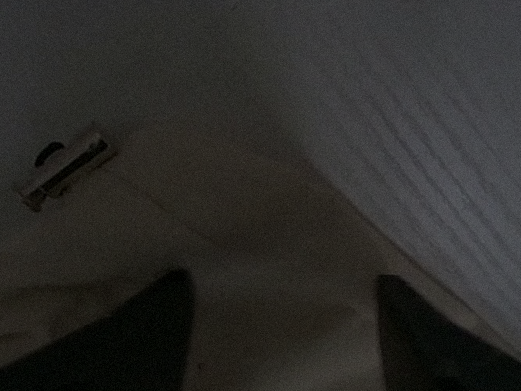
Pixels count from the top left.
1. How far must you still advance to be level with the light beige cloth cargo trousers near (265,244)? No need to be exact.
1 centimetre.
